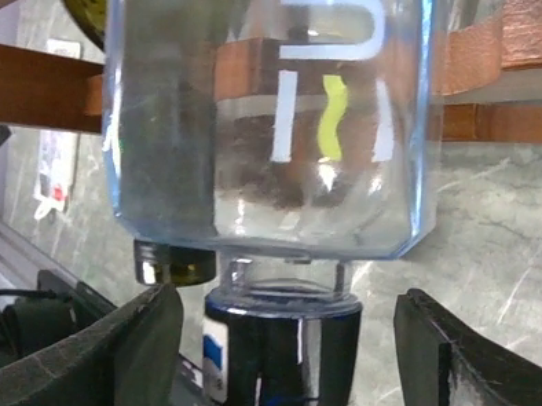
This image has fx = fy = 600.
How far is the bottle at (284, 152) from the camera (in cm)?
11.4
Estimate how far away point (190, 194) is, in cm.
11.2
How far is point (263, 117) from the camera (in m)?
0.108
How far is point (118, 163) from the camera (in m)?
0.114
